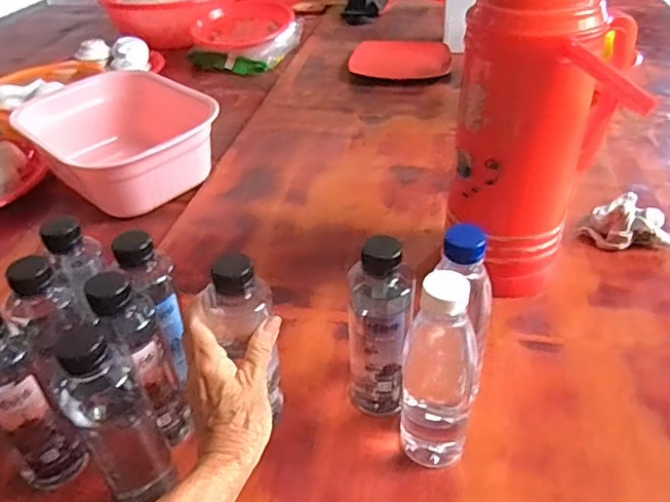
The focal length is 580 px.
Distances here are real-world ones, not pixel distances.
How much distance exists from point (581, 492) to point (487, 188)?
0.289m

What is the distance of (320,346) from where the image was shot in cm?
60.7

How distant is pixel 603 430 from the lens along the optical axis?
511mm

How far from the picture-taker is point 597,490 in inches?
18.54

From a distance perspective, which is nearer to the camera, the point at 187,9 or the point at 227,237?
the point at 227,237

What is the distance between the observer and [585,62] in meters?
0.499

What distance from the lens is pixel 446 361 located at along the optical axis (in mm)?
431

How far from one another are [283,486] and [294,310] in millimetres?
210

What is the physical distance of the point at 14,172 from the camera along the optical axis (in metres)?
0.913

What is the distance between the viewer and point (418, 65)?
1149 millimetres

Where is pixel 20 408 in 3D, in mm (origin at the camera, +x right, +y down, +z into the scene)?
(-233, 116, 433)

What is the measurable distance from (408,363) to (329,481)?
12.9 centimetres

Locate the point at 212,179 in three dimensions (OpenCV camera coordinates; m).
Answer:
(-0.185, -0.109, 0.882)

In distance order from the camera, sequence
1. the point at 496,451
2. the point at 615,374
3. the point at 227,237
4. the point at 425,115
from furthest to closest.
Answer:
the point at 425,115 → the point at 227,237 → the point at 615,374 → the point at 496,451

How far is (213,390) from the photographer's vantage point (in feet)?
1.348

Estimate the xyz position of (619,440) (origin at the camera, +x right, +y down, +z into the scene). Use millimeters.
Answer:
(244, 163, 502)

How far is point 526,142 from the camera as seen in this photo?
1.815ft

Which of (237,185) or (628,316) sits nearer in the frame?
(628,316)

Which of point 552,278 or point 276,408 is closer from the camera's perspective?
point 276,408

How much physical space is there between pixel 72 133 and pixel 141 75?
5.76 inches

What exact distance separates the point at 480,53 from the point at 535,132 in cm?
9.0

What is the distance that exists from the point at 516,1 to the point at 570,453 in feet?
1.282

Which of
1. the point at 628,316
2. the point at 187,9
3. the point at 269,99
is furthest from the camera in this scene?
the point at 187,9
